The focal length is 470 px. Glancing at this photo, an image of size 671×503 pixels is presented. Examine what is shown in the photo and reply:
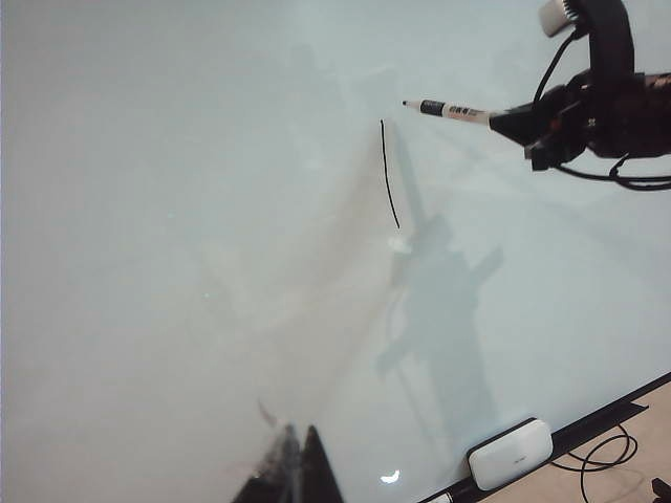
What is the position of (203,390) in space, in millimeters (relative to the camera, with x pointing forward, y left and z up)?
(558, 165, -161)

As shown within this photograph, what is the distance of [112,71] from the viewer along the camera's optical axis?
0.47m

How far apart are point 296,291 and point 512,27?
0.41 m

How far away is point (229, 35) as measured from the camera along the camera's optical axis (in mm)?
491

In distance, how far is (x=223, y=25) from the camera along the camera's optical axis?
1.599ft

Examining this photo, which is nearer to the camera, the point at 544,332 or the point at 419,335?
the point at 419,335

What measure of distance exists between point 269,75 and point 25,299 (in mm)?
340

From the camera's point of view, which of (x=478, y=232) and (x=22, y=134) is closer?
(x=22, y=134)

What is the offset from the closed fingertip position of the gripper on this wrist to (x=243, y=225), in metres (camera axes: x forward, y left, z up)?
(0.438, 0.104, 0.068)

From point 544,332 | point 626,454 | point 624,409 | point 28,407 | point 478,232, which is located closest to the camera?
point 28,407

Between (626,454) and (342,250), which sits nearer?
(342,250)

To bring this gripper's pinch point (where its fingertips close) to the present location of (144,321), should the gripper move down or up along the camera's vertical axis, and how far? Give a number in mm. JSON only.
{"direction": "down", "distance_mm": 37}

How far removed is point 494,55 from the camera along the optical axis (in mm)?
579

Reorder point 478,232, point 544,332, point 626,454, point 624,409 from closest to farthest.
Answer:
point 478,232, point 544,332, point 624,409, point 626,454

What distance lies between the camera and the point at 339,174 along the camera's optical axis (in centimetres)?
55.3

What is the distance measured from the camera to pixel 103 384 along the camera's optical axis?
52.3 centimetres

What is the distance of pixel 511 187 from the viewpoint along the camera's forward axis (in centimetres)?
62.3

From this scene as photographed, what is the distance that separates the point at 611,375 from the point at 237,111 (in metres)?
0.67

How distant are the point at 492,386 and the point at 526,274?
16.8 cm

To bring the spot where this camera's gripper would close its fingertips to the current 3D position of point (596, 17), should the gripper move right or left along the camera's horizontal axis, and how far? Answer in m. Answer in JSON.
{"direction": "right", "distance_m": 0.191}

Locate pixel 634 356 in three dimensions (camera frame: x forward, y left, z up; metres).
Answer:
(0.752, -0.456, -0.164)

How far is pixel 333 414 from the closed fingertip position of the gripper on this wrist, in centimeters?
54.9

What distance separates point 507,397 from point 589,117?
1.501ft

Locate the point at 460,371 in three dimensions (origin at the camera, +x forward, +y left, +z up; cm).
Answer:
(66.0, -16.1, -16.5)

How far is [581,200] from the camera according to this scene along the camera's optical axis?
0.66 m

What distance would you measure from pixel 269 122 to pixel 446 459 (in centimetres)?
52.0

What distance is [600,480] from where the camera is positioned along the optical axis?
141.6 centimetres
